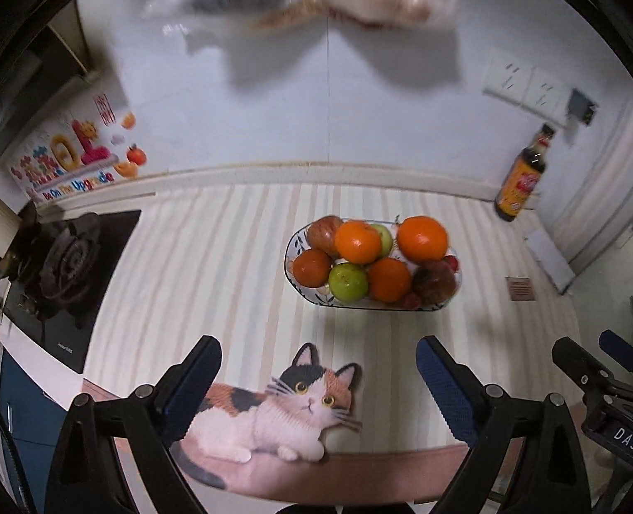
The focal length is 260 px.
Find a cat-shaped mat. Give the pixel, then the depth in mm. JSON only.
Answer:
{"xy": [282, 411], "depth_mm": 284}

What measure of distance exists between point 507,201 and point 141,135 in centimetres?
79.5

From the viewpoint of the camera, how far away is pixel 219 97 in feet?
1.18

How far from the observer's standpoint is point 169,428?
0.193ft

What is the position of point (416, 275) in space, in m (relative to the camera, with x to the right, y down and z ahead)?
(0.138, 0.025, 0.333)

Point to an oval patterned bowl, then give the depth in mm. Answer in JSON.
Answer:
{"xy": [291, 269], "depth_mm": 373}

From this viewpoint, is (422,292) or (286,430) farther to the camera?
(422,292)

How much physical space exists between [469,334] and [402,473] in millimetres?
227

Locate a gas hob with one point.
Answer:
(62, 269)

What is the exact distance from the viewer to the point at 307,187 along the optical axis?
0.51 meters

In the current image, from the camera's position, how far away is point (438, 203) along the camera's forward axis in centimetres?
47.9

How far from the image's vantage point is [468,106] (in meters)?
0.33

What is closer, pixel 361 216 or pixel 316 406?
pixel 316 406

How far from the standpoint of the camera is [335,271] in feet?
1.07

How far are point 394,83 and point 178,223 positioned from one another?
0.48 m

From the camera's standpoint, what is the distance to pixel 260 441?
259mm

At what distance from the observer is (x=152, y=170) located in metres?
0.49

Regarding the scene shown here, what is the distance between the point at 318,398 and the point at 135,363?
299 millimetres

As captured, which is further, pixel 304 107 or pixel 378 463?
pixel 304 107

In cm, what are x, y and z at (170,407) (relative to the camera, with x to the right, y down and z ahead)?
(-4.8, 4.9, 6.3)
